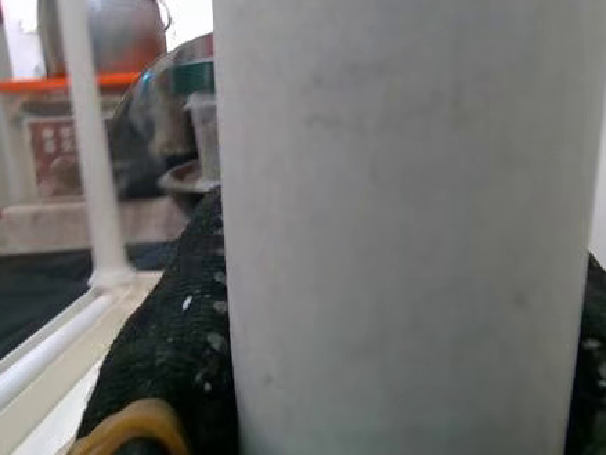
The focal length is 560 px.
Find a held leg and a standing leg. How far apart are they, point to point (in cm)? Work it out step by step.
Held leg: at (417, 152), depth ≈ 5.4 cm
Standing leg: at (89, 127), depth ≈ 67.8 cm
Offset in the image plane ≈ 28.8 cm
Depth offset = 67.8 − 5.4 = 62.4 cm
Distance = √(offset in the image plane² + depth offset²) = √(28.8² + 62.4²) = 68.7 cm
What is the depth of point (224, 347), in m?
0.060
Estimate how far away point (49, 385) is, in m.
0.472
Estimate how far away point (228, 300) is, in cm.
6.1
